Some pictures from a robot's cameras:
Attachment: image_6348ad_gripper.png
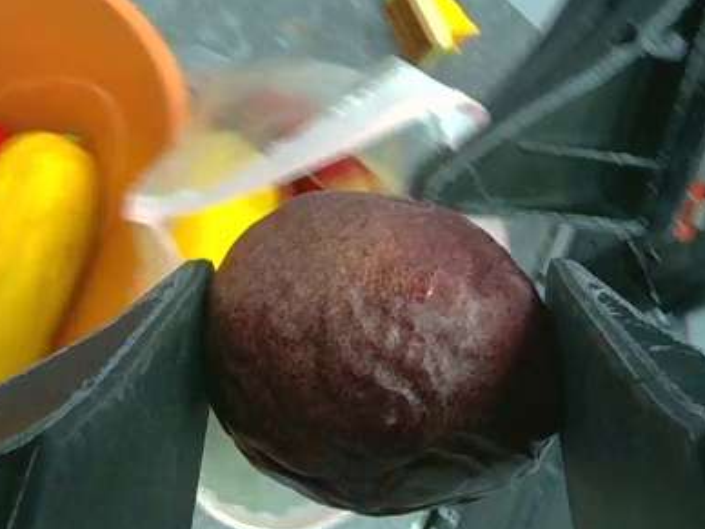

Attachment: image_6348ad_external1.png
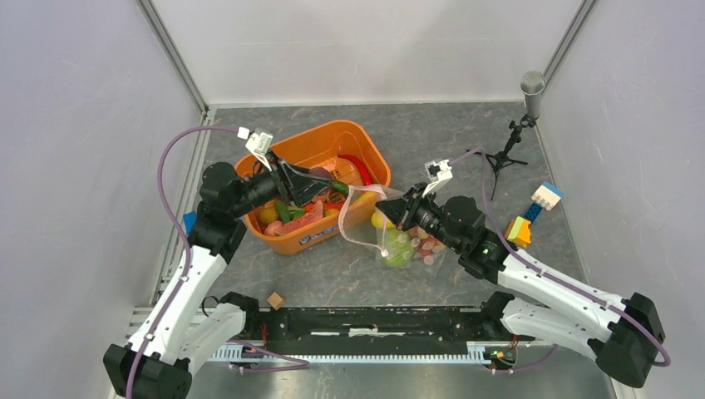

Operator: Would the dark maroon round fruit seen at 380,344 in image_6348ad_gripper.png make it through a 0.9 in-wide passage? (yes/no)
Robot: no
